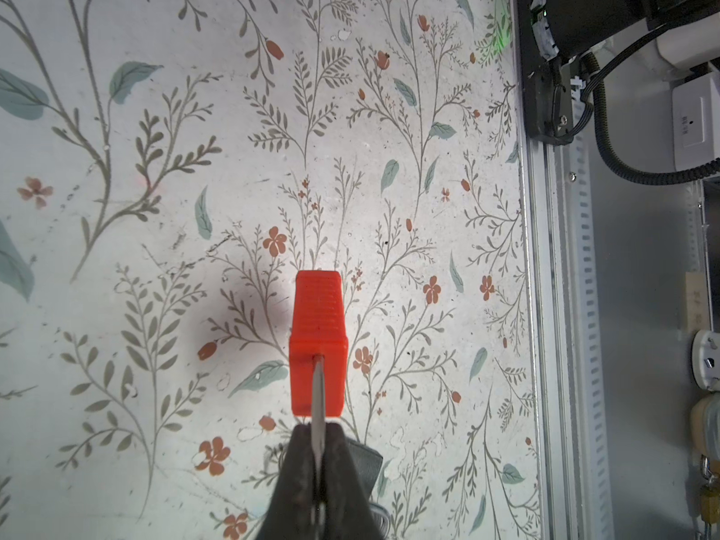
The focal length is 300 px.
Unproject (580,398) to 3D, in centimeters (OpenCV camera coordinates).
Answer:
(22.0, 12.2, 34.4)

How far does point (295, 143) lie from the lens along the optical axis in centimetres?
17.1

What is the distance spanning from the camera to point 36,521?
101mm

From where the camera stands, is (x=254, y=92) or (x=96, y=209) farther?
(x=254, y=92)

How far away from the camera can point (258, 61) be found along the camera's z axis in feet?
0.526

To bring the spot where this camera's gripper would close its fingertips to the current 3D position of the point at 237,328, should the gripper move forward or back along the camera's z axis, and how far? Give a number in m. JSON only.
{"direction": "forward", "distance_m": 0.055}

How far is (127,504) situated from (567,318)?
14.94 inches

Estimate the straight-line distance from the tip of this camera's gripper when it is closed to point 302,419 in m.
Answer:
0.083

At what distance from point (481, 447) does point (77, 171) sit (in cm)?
31.0

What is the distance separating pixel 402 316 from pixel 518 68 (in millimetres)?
260

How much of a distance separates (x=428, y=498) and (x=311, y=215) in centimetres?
20.1

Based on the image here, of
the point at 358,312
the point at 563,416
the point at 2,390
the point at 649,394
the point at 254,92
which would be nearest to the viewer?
the point at 2,390

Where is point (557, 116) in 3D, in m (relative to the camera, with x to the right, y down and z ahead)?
(0.184, -0.137, 0.317)

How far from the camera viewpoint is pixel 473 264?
0.854ft

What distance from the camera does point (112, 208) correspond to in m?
0.119

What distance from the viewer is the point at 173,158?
13.4cm

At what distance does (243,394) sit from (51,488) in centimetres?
7.9

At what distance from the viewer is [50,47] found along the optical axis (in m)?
0.108

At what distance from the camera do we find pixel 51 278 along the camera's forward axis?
0.348 ft

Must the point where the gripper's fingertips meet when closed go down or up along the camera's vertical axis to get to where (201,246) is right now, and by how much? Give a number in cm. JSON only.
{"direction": "up", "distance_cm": 6.1}

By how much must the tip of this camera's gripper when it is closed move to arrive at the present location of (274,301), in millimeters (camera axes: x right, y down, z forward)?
(-33, -34, 67)

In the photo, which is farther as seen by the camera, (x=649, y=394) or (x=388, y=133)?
(x=649, y=394)

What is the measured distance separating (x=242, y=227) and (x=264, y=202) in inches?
0.71

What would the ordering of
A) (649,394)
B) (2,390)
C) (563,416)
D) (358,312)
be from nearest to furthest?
(2,390) → (358,312) → (563,416) → (649,394)

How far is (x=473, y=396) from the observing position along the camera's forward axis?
0.254 m

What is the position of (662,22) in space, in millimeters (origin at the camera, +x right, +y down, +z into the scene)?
(231, -179, 271)

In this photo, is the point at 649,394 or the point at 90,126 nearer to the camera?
the point at 90,126
